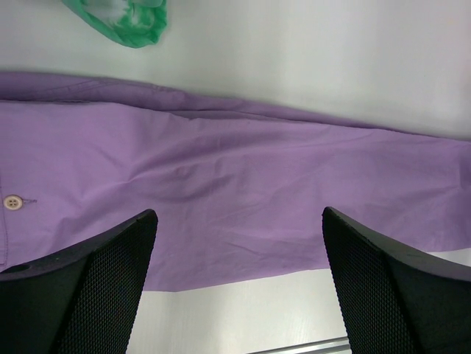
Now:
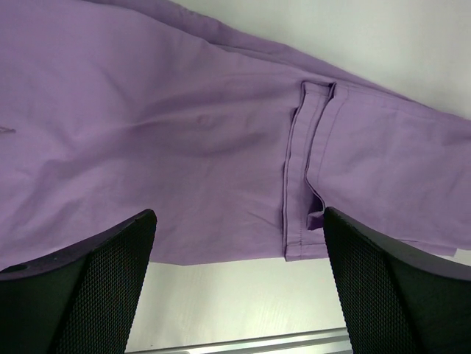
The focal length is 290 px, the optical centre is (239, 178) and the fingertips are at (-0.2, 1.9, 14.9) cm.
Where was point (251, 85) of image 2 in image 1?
[215, 139]
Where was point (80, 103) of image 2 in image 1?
[82, 173]
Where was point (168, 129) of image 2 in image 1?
[152, 182]
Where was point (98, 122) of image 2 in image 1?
[97, 184]
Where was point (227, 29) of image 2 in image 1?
[193, 97]
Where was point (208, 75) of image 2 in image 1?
[178, 138]
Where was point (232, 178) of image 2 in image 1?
[210, 215]
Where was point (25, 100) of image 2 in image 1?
[41, 177]
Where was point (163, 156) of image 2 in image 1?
[149, 205]
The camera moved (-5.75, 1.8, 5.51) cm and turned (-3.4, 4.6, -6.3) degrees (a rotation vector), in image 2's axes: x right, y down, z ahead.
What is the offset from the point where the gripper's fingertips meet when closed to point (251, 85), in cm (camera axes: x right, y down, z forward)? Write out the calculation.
Match in image 1: (215, 139)
Lens distortion: small
With the camera's turn undone = (215, 139) rotated by (3.4, -4.6, 6.3) degrees = (197, 117)
Shift in x = 197 - 251 = -54 px
Pixels from centre = 197 - 239 = -42 px
Depth = (focal length * move right - pixels from centre * move ahead) / shift = (290 * (-5.75) - (-42) * 5.51) / (-54) = (-1667.5 - (-231.42)) / (-54) = -1436.08 / (-54) = 26.6 cm
Right of the camera = (x - centre x) * depth / focal length = (251 - 239) * 26.6 / 290 = 1.1 cm
Down from the camera = (y - centre y) * depth / focal length = (85 - 178) * 26.6 / 290 = -8.5 cm
From the fingertips = (right, down, depth) - fingertips = (1.1, -8.5, 26.6) - (-0.2, 1.9, 14.9) = (1.3, -10.4, 11.7) cm
Between the fingers? no
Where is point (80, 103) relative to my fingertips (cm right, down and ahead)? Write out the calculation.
Match in image 1: (82, 173)
Lens distortion: small
With the camera's turn undone = (82, 173) rotated by (3.4, -4.6, 6.3) degrees = (52, 136)
Shift in y = 136 - 103 = 33 px
Pixels from centre = 136 - 178 = -42 px
Depth = (focal length * move down - pixels from centre * move ahead) / shift = (290 * 1.8 - (-42) * 5.51) / 33 = (522 - (-231.42)) / 33 = 753.42 / 33 = 22.8 cm
Right of the camera: about -12.7 cm
Down from the camera: about -5.9 cm
From the fingertips = (right, down, depth) - fingertips = (-12.7, -5.9, 22.8) - (-0.2, 1.9, 14.9) = (-12.5, -7.8, 7.9) cm
Between the fingers? no
